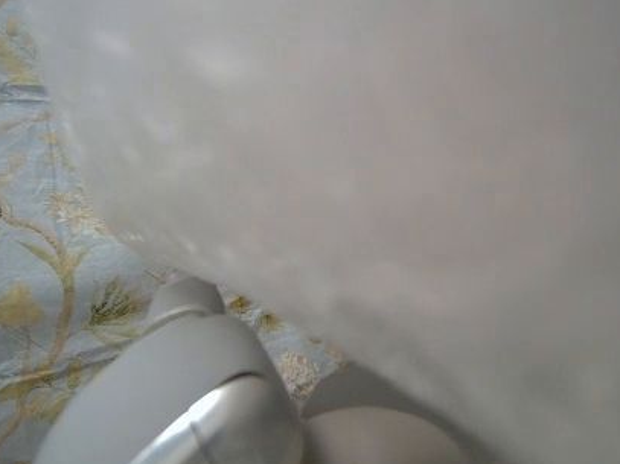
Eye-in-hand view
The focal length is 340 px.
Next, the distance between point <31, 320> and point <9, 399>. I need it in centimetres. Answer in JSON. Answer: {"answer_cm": 7.3}
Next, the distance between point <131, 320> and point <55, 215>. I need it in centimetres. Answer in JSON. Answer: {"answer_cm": 14.5}
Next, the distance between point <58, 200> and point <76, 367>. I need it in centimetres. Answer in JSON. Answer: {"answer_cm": 18.9}
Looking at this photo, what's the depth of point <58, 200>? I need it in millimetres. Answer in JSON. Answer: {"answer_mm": 476}
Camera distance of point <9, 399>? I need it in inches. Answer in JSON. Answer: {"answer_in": 15.5}
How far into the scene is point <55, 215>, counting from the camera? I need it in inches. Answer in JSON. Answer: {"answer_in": 18.4}
